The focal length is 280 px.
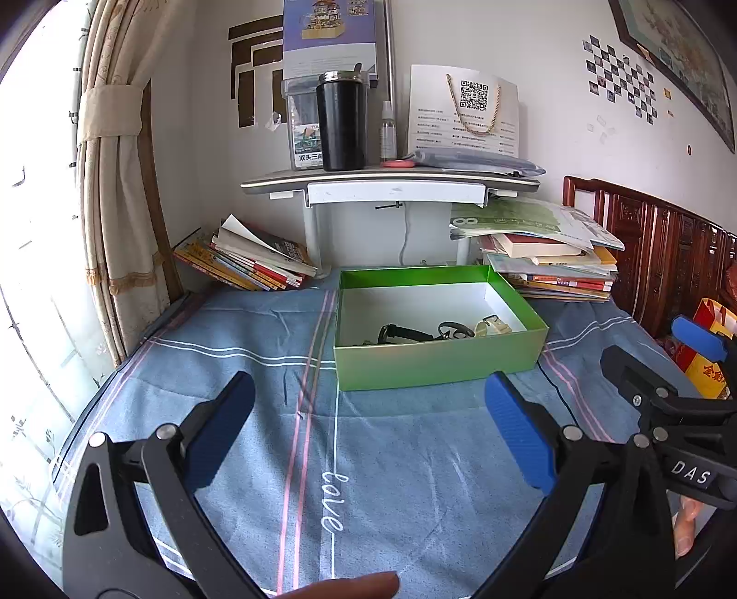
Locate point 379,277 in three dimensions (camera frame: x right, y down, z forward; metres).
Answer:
(0.019, -0.027, 0.486)

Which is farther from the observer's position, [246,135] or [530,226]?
[246,135]

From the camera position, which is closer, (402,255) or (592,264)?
(592,264)

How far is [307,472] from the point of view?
239 millimetres

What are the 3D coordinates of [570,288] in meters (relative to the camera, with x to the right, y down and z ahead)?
(0.416, -0.009, 0.475)

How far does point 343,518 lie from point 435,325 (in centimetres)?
32.3

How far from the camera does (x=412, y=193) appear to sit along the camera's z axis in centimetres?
35.8

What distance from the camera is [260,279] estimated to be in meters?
0.557

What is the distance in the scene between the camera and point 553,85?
476mm

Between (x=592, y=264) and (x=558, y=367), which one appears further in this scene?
(x=592, y=264)

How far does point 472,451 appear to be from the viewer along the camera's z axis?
0.251 metres

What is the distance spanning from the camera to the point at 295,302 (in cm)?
52.5

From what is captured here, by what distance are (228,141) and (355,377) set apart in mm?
615

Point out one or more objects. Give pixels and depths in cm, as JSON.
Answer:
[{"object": "black tumbler", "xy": [342, 122], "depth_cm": 35.5}, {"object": "cream-coloured watch", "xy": [493, 325], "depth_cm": 35.2}, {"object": "dark looped strap", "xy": [454, 330], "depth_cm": 43.6}, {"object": "blue striped cloth", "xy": [258, 350], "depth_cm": 41.1}, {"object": "QR code", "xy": [474, 95], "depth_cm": 41.4}, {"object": "small spray bottle", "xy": [388, 134], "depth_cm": 45.7}]

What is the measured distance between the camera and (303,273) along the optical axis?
0.572m

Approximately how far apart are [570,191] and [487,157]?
42.6cm

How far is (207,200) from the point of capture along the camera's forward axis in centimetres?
62.2

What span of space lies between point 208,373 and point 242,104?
0.591m
